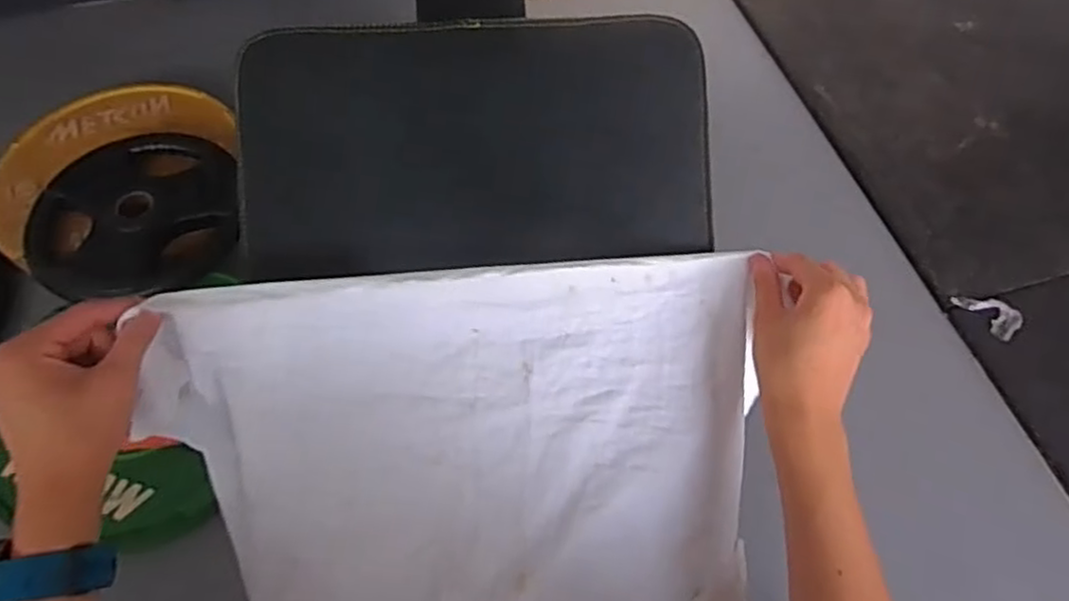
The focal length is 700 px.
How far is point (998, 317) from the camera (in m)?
1.220
